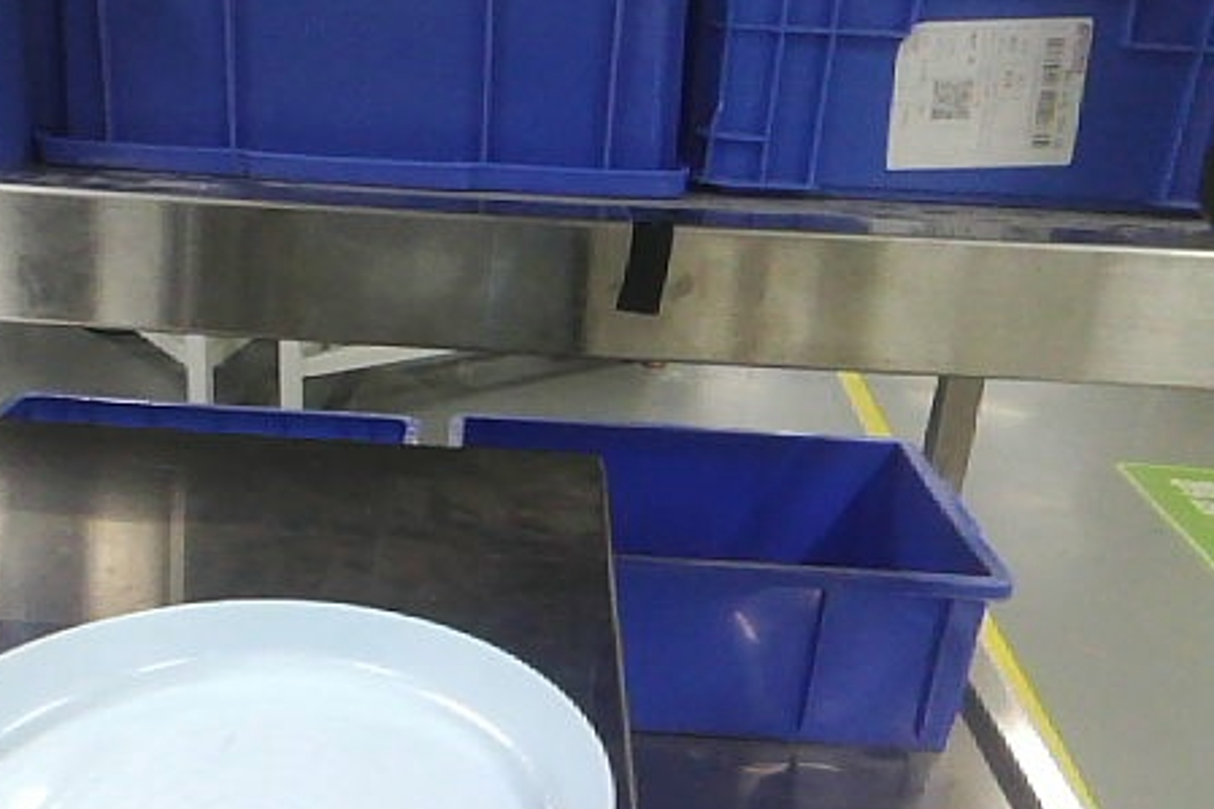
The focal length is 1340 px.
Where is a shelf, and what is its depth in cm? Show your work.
Pixel: (287, 261)
Endpoints: (474, 347), (482, 215)
Size in the image = √((482 - 474)² + (347 - 215)²) = 132 px
Actual size ≈ 5.7 cm
Distance from the camera = focal length × actual size / size in the image = 1340 × 5.7 / 132 = 57.9 cm
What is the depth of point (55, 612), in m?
0.457
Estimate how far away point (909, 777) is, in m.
1.105
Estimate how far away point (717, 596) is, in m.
1.088
